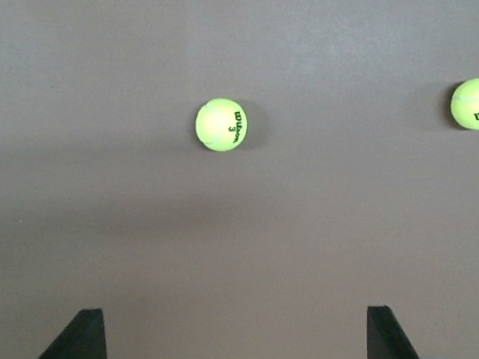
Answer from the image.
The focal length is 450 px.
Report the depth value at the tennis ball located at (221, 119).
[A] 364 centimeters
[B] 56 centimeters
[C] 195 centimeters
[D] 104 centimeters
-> [B] 56 centimeters
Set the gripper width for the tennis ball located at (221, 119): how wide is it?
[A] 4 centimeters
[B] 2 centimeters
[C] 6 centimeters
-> [C] 6 centimeters
